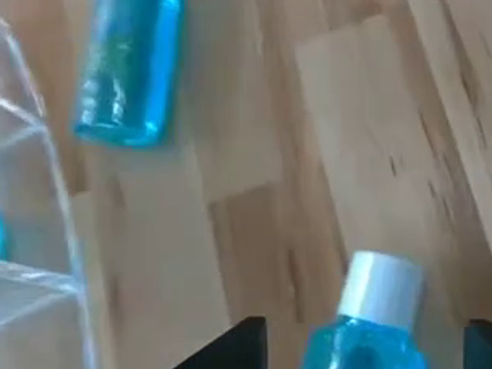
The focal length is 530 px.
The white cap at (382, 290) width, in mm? 23 millimeters.
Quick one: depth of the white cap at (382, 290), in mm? 152 millimeters.
